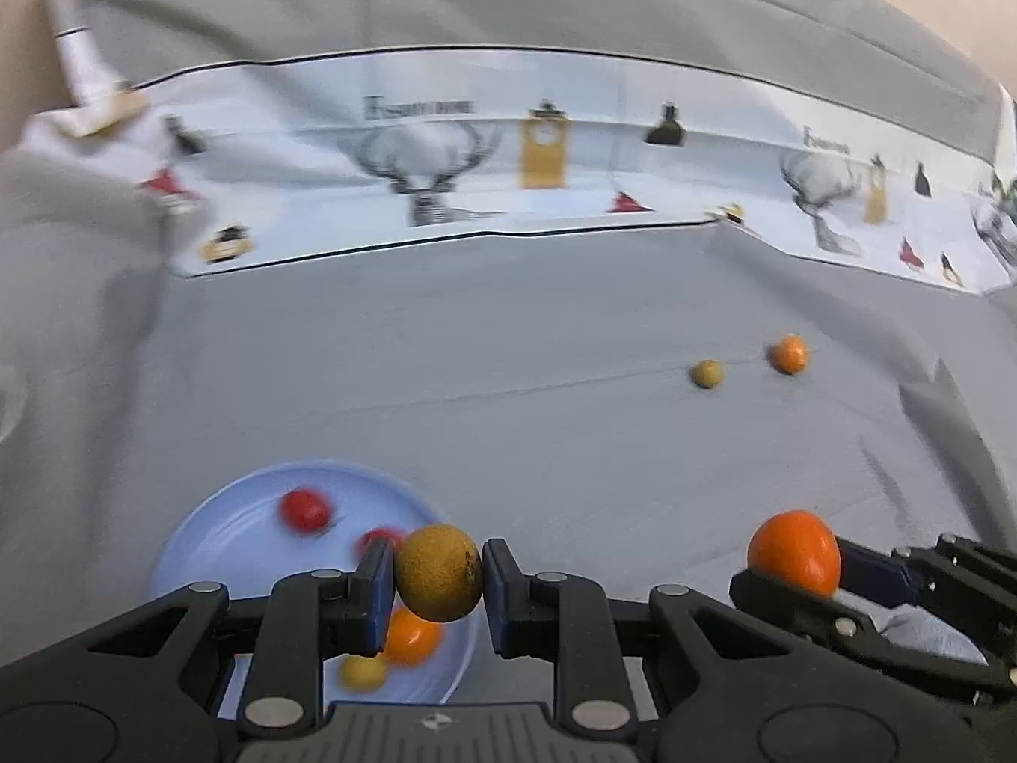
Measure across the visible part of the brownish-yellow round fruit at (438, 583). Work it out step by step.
Physical span ≈ 2.5 cm
Endpoints: (438, 524), (438, 623)
Span in pixels = 623 - 524 = 99 px
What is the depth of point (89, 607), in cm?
27.7
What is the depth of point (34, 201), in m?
0.324
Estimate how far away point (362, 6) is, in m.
0.490
